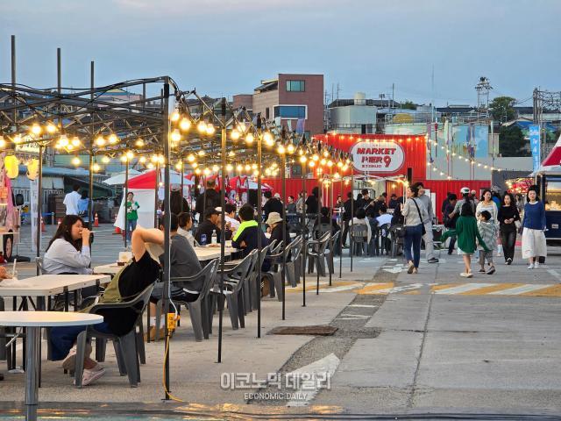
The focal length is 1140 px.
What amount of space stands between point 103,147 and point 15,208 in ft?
16.7

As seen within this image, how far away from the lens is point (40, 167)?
16.3 metres

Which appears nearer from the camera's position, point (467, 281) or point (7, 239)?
point (467, 281)

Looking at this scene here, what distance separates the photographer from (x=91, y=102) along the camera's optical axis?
11.6m

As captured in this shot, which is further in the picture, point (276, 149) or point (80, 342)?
point (276, 149)

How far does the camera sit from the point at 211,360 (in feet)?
36.2

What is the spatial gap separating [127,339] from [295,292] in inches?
370

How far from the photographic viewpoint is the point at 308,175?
69.5 meters

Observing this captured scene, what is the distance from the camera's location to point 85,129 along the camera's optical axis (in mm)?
21172

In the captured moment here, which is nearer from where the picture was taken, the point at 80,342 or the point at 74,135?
the point at 80,342

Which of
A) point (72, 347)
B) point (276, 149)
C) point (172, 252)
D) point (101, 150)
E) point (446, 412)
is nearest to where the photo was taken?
point (446, 412)

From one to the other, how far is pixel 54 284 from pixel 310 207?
26.6 m

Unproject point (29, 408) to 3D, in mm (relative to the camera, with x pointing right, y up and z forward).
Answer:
(-1600, -1260, 7277)

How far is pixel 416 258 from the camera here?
23.2m

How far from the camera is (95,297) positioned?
11766 mm

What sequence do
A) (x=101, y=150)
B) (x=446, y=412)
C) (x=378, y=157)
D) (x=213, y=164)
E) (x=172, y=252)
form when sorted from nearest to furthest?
(x=446, y=412)
(x=172, y=252)
(x=101, y=150)
(x=213, y=164)
(x=378, y=157)

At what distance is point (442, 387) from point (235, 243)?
8.79 meters

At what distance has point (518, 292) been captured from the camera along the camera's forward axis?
742 inches

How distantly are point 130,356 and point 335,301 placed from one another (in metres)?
8.11

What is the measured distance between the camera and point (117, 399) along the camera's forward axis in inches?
348

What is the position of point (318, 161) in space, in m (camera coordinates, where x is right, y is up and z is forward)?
(0.85, 1.08, 25.34)

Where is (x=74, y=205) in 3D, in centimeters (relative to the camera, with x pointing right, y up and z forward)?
(-654, 15, 3616)

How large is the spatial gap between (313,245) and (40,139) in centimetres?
768
